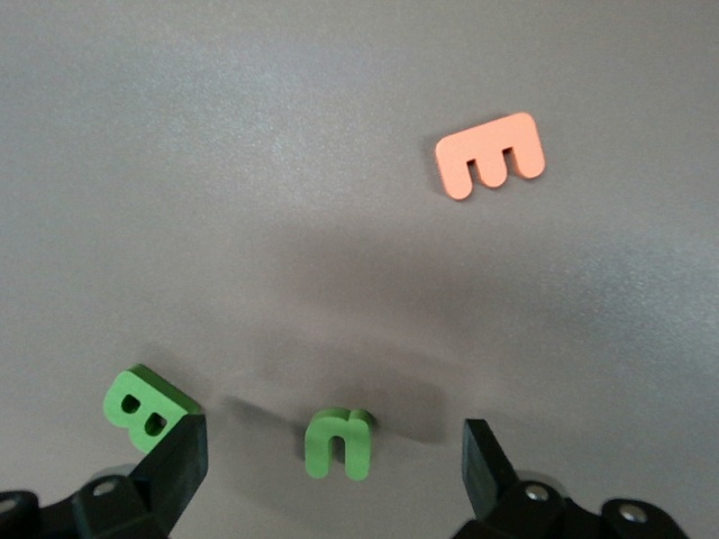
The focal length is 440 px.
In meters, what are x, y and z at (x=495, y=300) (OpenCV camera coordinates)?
(0.046, 0.009, 0.152)

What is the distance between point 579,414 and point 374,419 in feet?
0.242

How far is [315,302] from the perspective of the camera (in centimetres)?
15.7

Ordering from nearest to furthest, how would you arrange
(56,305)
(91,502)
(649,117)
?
(91,502), (649,117), (56,305)

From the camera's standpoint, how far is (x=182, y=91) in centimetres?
15.0

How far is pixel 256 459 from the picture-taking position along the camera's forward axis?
6.61 inches

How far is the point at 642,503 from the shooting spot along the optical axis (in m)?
0.097

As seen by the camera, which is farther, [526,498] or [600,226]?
[600,226]

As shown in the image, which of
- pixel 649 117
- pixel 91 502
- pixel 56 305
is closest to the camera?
pixel 91 502

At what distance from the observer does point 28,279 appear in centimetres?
16.4

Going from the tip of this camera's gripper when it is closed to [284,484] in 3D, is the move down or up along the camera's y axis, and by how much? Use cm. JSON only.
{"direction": "down", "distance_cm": 2.0}

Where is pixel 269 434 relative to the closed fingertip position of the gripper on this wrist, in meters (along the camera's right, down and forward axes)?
(-0.026, -0.001, 0.002)

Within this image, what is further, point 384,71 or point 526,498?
point 384,71

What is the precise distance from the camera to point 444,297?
153 mm

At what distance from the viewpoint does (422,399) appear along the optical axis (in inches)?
6.27

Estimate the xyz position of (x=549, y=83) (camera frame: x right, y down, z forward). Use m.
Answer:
(0.061, -0.062, 0.141)

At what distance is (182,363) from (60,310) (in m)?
0.051

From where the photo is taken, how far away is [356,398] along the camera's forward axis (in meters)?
0.161

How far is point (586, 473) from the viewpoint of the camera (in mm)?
159

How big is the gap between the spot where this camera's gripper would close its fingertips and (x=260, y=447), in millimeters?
30

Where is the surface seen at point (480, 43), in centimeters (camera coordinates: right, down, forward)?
(3.8, -7.5, 14.0)

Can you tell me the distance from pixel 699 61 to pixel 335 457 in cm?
18.2

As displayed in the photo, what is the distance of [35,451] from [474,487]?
0.172m

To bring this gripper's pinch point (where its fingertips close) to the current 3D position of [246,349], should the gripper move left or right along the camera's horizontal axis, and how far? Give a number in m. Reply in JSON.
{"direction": "left", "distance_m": 0.033}

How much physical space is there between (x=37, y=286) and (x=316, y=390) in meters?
0.113

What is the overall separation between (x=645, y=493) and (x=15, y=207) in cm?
25.5
